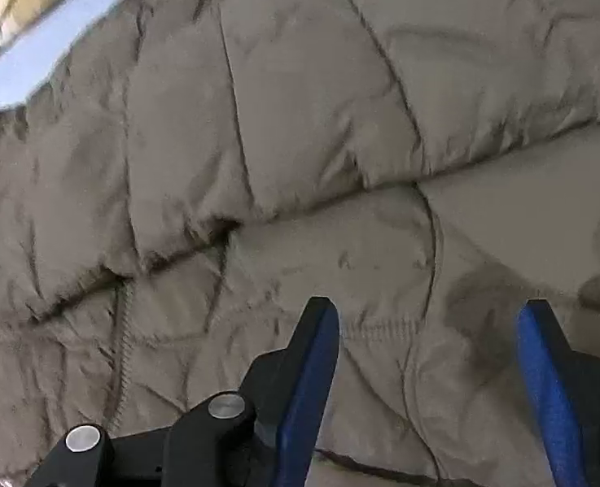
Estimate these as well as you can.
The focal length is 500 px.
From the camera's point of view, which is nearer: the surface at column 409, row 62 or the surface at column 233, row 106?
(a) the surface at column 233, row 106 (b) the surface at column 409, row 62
b
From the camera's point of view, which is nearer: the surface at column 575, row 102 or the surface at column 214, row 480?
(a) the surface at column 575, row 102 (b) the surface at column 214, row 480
b
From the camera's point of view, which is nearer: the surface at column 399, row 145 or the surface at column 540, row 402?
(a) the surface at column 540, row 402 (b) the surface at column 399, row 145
a
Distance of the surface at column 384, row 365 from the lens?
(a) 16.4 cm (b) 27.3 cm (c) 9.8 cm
a
